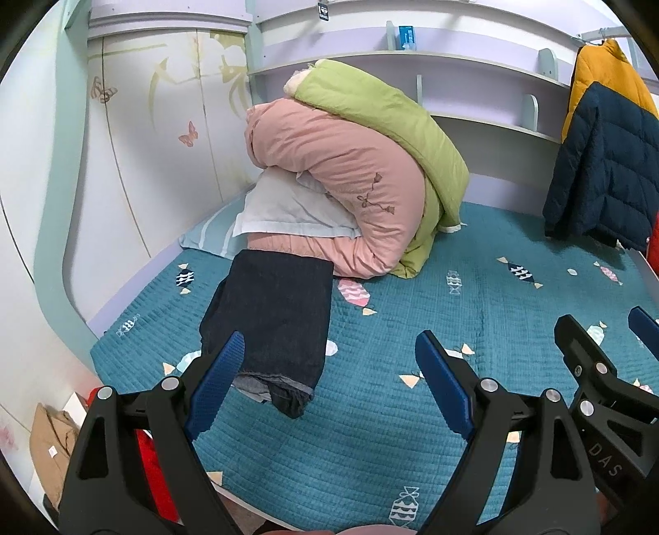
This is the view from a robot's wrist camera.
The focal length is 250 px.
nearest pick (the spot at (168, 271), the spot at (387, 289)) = spot at (387, 289)
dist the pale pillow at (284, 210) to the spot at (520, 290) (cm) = 67.0
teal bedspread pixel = (412, 412)
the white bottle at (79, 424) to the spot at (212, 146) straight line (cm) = not in the image
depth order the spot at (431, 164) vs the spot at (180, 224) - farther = spot at (180, 224)
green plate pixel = not found
